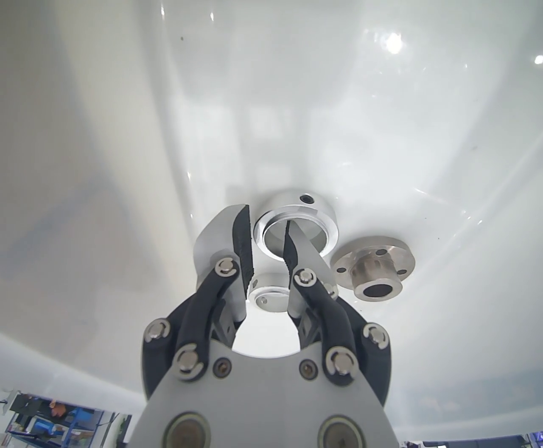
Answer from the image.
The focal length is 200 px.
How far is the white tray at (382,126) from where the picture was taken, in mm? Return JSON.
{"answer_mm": 87}
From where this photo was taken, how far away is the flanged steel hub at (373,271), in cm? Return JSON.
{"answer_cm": 12.7}
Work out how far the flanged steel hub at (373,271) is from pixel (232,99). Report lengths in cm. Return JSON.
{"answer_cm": 12.4}
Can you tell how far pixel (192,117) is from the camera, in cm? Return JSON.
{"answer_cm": 9.0}
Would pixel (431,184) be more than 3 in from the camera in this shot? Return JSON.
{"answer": true}
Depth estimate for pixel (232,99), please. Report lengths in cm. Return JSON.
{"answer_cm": 8.4}
